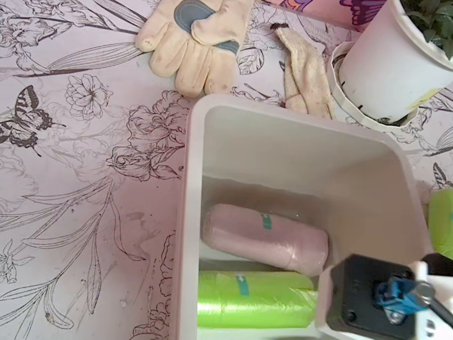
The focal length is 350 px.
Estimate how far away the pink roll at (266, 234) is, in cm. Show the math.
Physical size ≈ 4.9 cm
Edge pixels: (259, 261), (273, 214)
Size in pixels = √((273 - 259)² + (261 - 214)²) = 49 px
Depth = focal length × physical size / size in pixels = 350 × 4.9 / 49 = 35.0 cm
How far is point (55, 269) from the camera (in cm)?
33.9
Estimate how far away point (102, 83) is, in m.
0.436
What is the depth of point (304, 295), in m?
0.352
